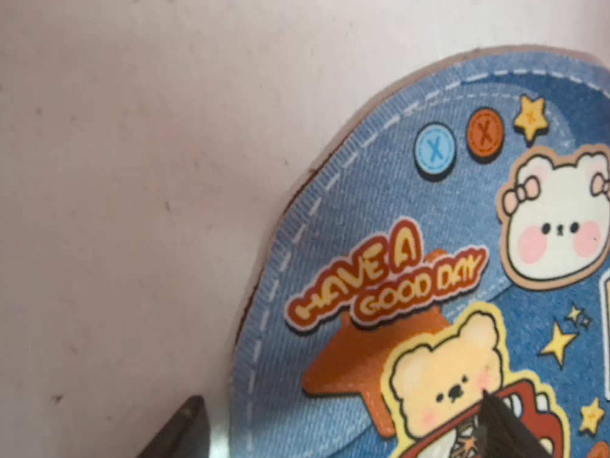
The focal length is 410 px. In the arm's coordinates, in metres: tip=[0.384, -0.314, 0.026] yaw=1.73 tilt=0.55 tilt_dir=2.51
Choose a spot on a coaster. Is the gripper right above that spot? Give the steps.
Coaster: at (481, 250)
Spot straight below the gripper: (317, 394)
Offset right in the picture ≈ 0.051 m
Offset up in the picture ≈ 0.031 m
Picture right, in the arm's axes = (cos(yaw), sin(yaw)) = (cos(1.73), sin(1.73)) = (-0.159, 0.987)
Picture up, in the arm's axes = (-sin(yaw), cos(yaw)) = (-0.987, -0.159)
Move = offset right × picture right + offset up × picture up = 0.051 × (-0.159, 0.987) + 0.031 × (-0.987, -0.159) = (-0.039, 0.045) m
New position = tip + move = (0.384, -0.314) + (-0.039, 0.045) = (0.345, -0.269) m
Length of the move = √((-0.039)² + 0.045²) = 0.060 m
Lined up (within 0.02 m)? 0.060 ≥ 0.02, so no
